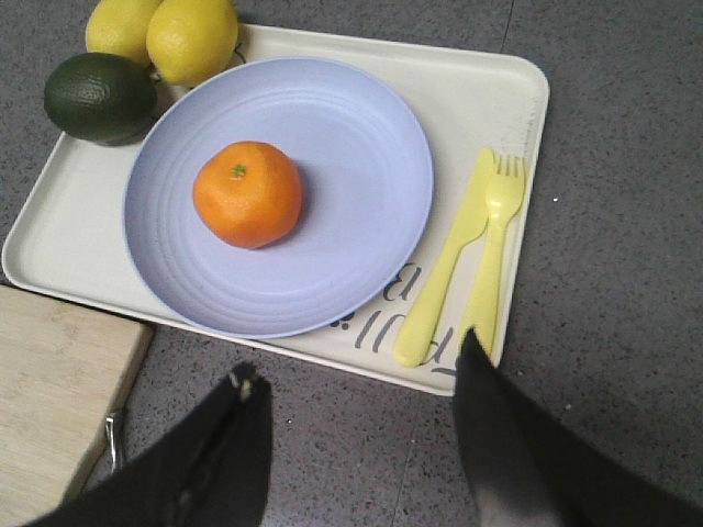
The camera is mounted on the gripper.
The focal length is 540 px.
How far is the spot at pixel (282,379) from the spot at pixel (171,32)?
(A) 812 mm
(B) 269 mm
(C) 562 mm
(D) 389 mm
B

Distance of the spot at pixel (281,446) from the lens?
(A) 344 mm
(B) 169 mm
A

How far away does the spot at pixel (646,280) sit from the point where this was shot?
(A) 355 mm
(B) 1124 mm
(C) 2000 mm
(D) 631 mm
A

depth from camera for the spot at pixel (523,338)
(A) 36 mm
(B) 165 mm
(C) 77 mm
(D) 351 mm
D

